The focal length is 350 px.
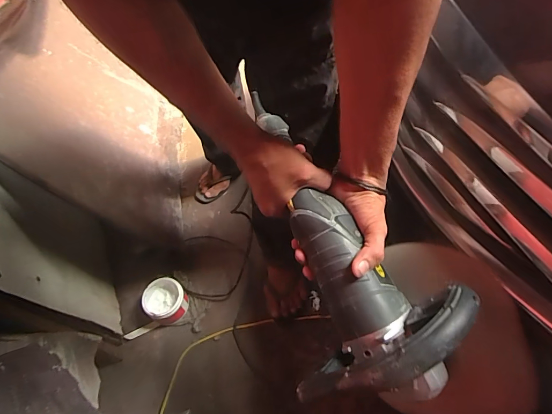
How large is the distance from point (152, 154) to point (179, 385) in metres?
0.706

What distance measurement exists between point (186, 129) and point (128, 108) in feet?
0.721

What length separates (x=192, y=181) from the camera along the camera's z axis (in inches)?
49.21

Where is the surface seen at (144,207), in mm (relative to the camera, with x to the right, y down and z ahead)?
(-364, 1, 983)

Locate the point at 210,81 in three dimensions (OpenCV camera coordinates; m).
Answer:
(-0.067, -0.128, 0.360)

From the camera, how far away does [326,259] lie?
39.4cm

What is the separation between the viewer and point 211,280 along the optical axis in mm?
998

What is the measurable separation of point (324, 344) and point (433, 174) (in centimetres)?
53.8

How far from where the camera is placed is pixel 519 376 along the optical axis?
34.7 centimetres

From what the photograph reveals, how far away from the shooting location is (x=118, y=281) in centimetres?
98.9

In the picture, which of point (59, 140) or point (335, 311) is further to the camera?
point (59, 140)

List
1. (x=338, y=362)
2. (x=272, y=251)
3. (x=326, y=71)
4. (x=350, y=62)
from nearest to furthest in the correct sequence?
(x=350, y=62)
(x=338, y=362)
(x=326, y=71)
(x=272, y=251)

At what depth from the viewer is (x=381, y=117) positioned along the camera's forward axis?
1.190 feet

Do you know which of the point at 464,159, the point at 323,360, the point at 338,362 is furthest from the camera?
the point at 323,360

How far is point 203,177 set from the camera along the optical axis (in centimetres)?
121.6

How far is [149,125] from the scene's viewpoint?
1221 millimetres

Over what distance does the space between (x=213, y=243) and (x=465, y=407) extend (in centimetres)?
80.8

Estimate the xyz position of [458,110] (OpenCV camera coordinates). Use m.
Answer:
(0.215, -0.114, 0.411)

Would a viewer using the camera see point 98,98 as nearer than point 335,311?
No

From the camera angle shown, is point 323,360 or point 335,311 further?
point 323,360

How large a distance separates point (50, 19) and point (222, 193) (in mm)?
712

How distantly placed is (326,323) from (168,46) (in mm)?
737

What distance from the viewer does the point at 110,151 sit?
995 millimetres
